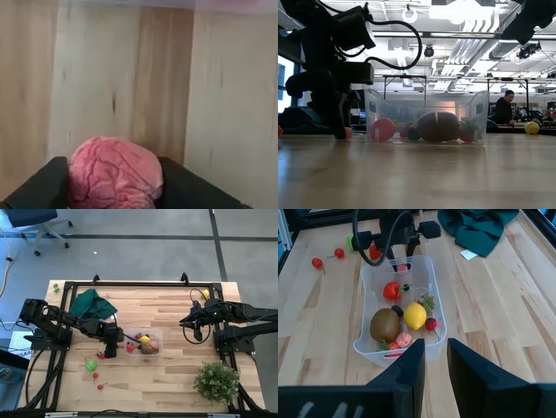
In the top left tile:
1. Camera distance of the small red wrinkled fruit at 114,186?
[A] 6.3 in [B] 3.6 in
[B]
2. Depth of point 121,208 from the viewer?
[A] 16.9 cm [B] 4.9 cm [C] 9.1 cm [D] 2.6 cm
[C]
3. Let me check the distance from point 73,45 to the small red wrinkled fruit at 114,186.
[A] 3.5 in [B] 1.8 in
[B]
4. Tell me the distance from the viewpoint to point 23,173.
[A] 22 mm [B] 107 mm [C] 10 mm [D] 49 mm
[B]
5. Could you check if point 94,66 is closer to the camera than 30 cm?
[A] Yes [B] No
[A]
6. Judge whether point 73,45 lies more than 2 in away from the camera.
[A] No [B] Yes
[B]
